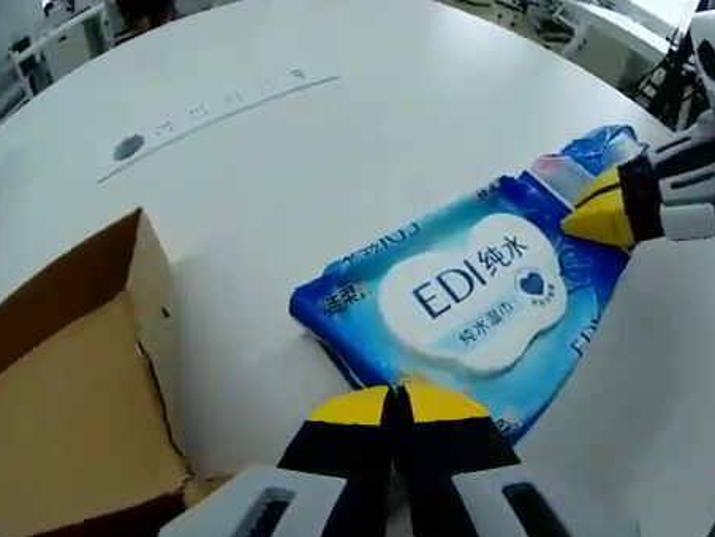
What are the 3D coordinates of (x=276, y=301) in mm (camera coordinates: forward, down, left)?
(192, 20, 48)

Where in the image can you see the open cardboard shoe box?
(56, 398)

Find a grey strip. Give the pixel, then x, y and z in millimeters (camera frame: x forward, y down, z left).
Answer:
(220, 110), at (304, -161, 150)

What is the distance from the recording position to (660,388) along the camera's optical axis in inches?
5.72

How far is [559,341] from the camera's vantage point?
0.14 m

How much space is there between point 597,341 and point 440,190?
15.6cm

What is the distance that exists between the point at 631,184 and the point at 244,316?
0.752 feet

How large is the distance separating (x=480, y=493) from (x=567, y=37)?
163.41 inches

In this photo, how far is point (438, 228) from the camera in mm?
175

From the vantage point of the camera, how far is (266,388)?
165 mm

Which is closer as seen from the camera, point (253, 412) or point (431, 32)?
point (253, 412)

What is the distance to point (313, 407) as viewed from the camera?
0.525 feet

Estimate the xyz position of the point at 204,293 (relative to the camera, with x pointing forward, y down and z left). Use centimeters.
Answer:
(19.4, 1.7, 9.6)

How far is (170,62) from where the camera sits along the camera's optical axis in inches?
15.73

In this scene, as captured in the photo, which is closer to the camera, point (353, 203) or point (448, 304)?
point (448, 304)

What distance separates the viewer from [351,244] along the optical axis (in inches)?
8.38

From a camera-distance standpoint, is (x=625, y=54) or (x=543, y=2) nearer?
(x=625, y=54)

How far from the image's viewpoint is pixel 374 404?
0.322 feet

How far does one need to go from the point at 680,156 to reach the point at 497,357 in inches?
6.08
